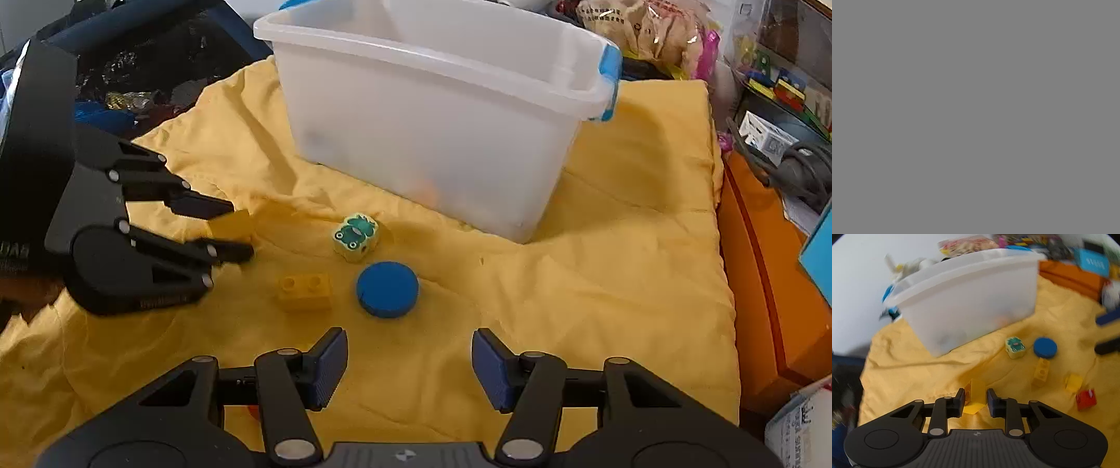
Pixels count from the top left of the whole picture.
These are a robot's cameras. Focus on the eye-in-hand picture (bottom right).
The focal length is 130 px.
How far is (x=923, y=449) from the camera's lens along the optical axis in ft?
0.154

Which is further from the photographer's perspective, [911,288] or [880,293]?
[880,293]

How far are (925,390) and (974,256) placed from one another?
309 millimetres

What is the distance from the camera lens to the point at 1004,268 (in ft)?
0.504

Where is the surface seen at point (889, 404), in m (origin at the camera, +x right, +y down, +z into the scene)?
(-0.141, 0.070, 0.179)

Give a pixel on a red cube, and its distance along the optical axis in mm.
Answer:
[1086,399], 104 mm

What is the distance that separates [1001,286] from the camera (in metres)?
0.179

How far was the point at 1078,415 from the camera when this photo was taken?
11.1 cm

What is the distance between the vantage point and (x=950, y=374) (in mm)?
183

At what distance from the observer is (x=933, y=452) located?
0.046m

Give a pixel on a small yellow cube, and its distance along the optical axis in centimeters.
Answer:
(1073, 383), 12.7 centimeters

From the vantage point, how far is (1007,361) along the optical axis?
0.613 ft

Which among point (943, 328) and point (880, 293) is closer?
point (943, 328)

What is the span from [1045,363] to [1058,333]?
0.085 meters

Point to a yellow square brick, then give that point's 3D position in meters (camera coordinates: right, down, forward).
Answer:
(976, 390), at (0.000, 0.030, 0.138)

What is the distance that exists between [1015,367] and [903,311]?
0.560 feet

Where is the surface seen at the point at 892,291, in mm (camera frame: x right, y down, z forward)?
(-136, -114, 164)

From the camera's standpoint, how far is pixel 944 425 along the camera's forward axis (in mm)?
66

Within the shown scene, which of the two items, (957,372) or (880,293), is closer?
(957,372)

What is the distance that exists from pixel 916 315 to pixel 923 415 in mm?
135
